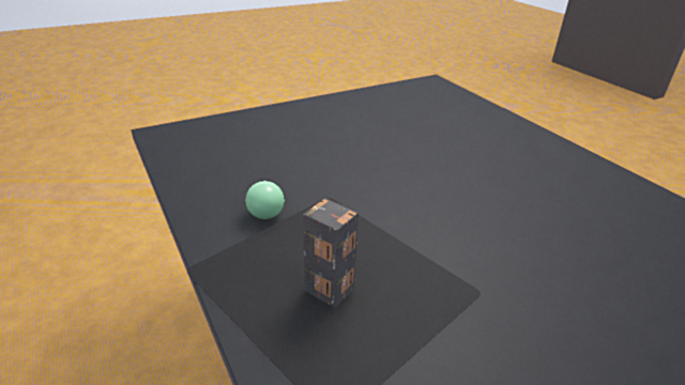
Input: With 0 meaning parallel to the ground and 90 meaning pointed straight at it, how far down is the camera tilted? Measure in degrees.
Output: 34
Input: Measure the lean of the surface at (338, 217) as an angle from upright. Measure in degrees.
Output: 90
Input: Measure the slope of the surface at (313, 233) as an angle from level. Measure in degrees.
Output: 90
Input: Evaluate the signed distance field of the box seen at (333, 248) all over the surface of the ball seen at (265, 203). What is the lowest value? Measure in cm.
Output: 15.0
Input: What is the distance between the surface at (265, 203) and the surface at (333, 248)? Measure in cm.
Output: 22.8
